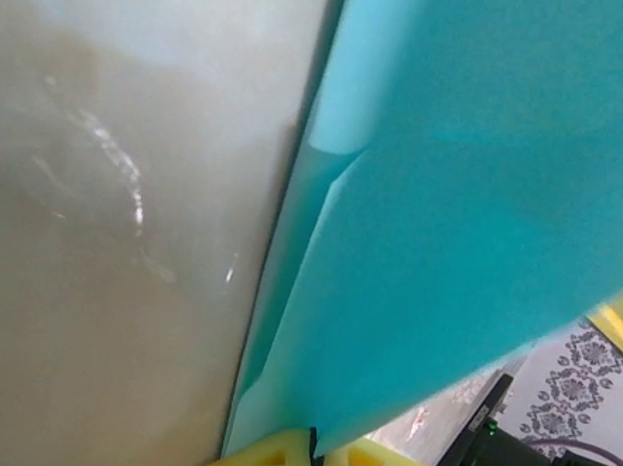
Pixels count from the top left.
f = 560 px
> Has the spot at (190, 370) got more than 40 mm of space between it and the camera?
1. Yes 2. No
1
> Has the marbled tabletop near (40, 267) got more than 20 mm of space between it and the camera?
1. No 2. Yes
2
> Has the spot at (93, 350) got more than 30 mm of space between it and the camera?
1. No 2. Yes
2
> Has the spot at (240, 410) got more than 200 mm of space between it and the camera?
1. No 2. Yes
1
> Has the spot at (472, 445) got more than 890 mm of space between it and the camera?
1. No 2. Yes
1
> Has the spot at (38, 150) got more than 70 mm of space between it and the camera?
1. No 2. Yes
1
